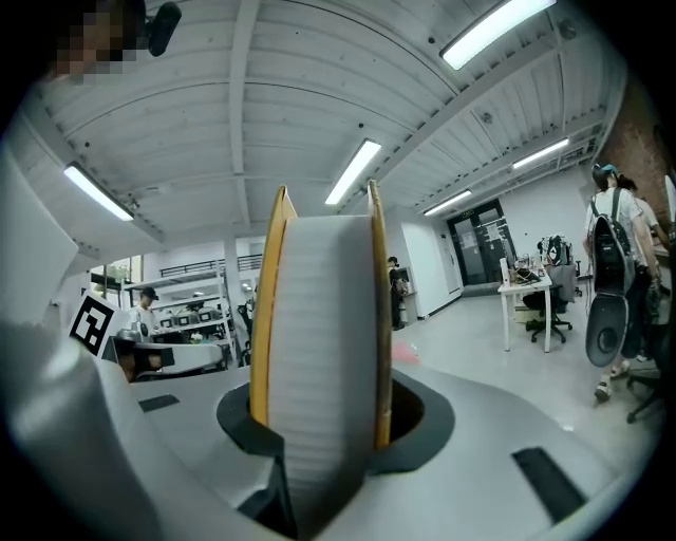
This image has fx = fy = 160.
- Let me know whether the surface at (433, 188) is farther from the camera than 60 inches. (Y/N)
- Y
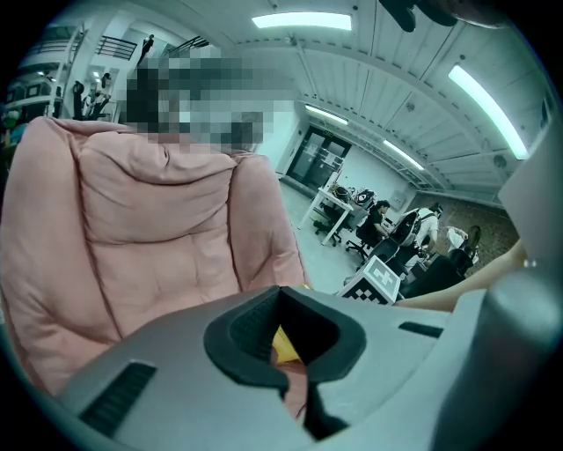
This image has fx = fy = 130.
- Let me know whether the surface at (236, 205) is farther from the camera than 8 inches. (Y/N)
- Y
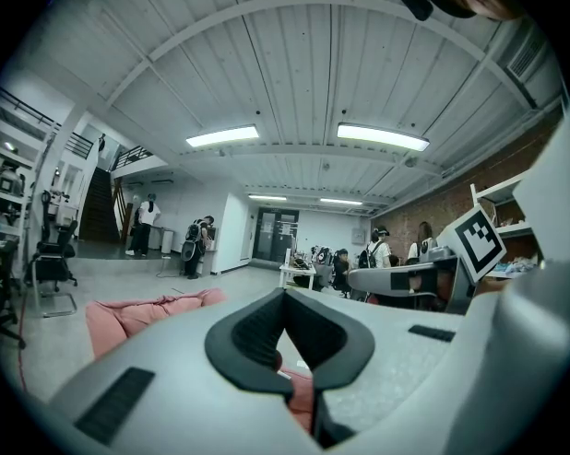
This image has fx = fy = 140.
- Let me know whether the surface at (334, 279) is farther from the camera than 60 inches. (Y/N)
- Y
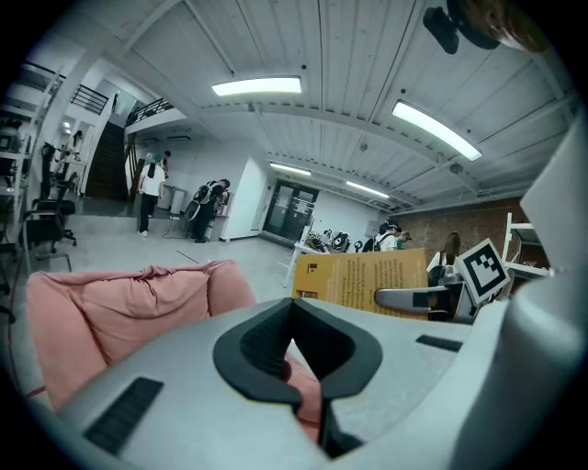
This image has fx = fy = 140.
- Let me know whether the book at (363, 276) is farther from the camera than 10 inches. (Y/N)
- N
